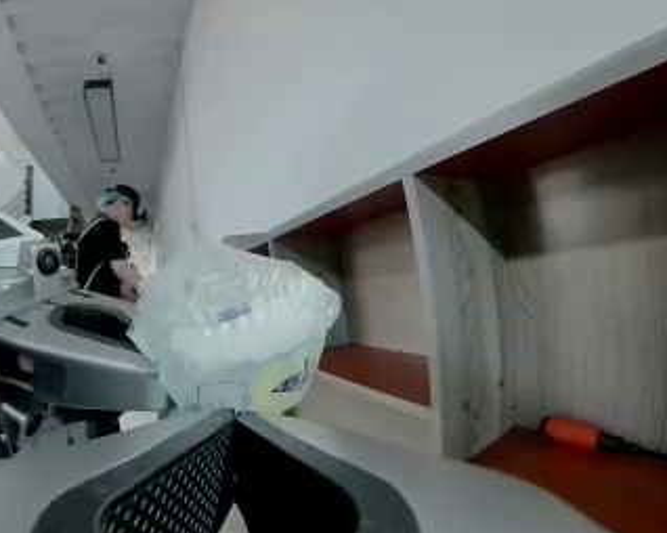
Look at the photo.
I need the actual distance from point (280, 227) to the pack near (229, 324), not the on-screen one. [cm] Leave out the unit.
41.0

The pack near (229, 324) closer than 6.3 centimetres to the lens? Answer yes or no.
no

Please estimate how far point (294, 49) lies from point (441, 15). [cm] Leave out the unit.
39.7

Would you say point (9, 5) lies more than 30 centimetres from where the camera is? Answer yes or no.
yes

